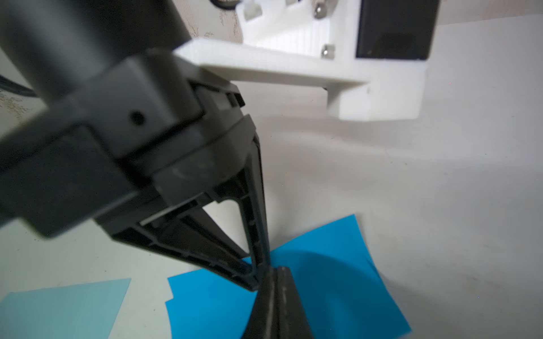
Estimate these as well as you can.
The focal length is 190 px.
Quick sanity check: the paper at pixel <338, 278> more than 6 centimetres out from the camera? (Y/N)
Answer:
Y
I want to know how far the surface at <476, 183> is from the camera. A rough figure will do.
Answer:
12 centimetres
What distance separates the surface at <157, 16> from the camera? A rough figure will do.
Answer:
6 centimetres
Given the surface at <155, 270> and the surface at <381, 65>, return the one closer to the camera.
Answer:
The surface at <381, 65>
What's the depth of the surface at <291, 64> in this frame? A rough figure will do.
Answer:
6 centimetres
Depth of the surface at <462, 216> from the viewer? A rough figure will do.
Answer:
11 centimetres
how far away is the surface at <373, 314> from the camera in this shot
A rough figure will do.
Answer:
10 centimetres
